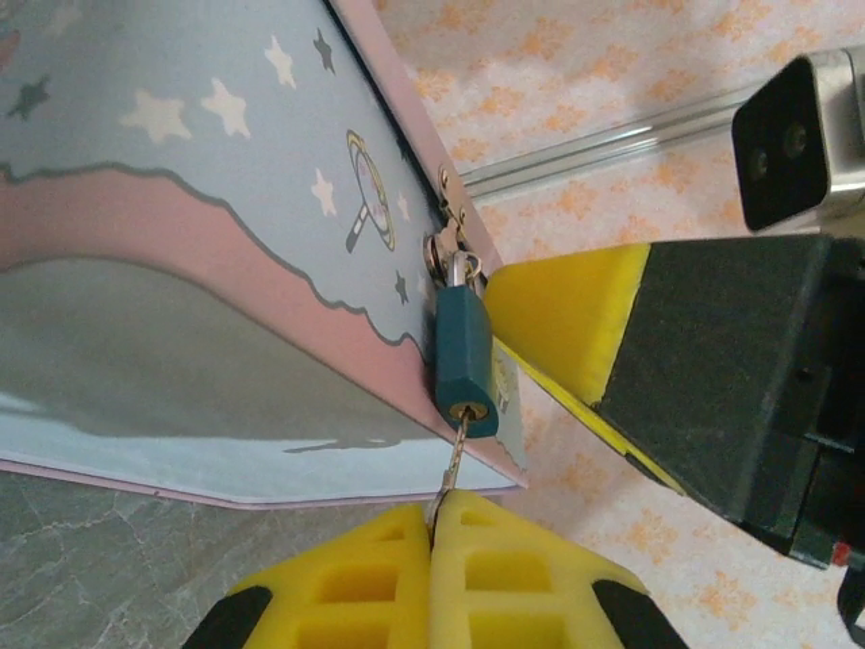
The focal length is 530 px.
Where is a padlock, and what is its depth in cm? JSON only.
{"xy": [464, 331], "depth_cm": 10.6}
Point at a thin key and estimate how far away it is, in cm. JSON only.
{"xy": [461, 440], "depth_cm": 10.5}
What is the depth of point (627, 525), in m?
0.613
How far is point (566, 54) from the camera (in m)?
0.550
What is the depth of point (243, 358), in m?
0.071
